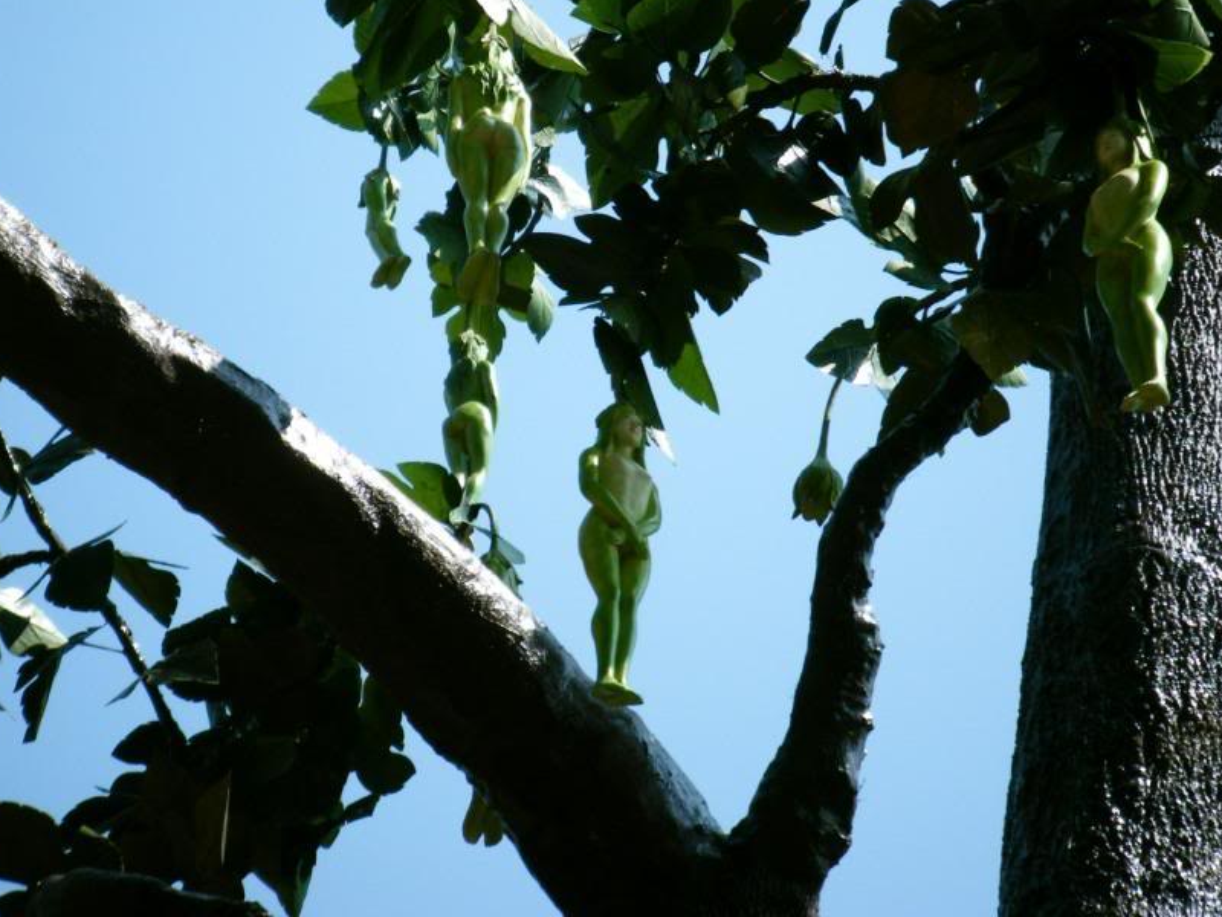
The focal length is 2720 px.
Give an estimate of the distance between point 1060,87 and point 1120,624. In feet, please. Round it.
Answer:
approx. 2 feet
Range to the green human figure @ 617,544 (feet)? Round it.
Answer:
approx. 6 feet
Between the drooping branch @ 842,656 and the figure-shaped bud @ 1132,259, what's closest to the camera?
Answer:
the figure-shaped bud
